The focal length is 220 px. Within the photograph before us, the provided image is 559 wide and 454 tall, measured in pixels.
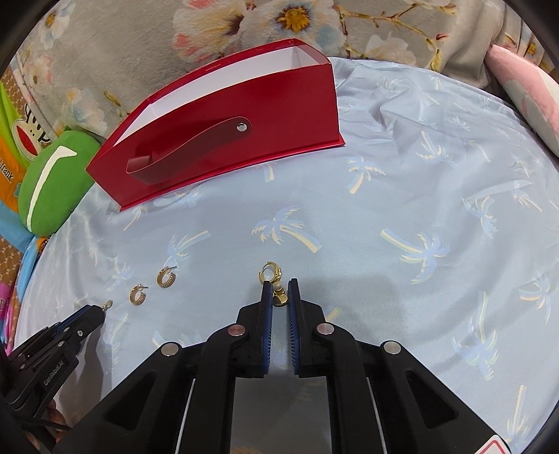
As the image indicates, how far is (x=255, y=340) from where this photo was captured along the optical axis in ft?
0.24

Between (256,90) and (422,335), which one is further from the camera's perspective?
(256,90)

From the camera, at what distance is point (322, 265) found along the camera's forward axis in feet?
0.44

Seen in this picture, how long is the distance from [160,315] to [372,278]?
150 millimetres

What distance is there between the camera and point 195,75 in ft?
1.02

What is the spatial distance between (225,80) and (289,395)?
46.5 cm

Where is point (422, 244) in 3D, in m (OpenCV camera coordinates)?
(0.096, 0.007, 0.124)

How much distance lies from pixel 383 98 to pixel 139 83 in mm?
530

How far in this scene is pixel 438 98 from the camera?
0.838 ft

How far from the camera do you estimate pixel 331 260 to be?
0.443 ft

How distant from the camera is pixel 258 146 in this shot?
21.2cm

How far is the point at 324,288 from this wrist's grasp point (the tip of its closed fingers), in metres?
0.03

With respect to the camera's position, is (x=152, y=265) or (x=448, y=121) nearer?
(x=152, y=265)

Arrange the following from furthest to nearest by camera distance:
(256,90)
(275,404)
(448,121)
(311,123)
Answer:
(448,121) > (311,123) > (256,90) > (275,404)

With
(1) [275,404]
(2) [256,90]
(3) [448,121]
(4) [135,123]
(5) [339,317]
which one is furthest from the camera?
(4) [135,123]

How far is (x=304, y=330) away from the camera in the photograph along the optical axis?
7.6 centimetres

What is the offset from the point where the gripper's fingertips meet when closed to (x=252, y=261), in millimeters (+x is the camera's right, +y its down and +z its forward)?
(-21, -18, 20)

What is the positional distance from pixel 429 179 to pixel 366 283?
0.12 m

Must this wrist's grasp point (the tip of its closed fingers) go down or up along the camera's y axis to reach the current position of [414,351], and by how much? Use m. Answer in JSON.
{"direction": "down", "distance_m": 0.025}

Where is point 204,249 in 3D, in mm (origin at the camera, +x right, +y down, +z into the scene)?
(-61, 12, 167)

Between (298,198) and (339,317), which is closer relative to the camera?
(339,317)

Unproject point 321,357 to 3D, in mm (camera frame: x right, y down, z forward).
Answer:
(14, 42, 65)

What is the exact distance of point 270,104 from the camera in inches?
6.85

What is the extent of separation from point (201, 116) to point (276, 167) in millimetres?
92

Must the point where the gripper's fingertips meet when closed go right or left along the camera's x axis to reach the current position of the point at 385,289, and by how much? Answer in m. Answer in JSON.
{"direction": "right", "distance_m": 0.060}

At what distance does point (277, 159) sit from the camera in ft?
0.72

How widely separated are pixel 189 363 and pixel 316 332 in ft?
0.15
